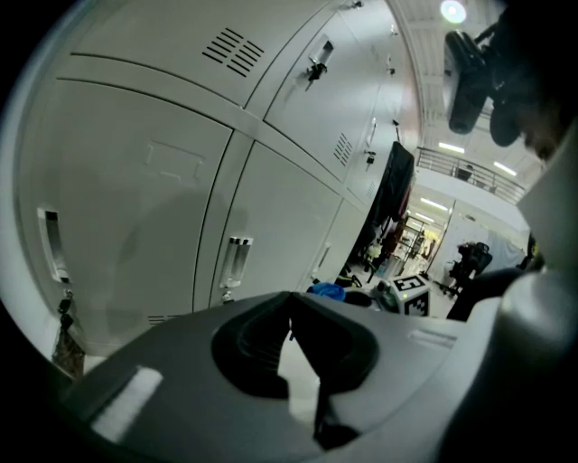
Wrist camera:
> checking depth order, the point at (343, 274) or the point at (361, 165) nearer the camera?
the point at (361, 165)
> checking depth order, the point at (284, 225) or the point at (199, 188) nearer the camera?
the point at (199, 188)
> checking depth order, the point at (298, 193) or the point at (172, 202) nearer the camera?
the point at (172, 202)
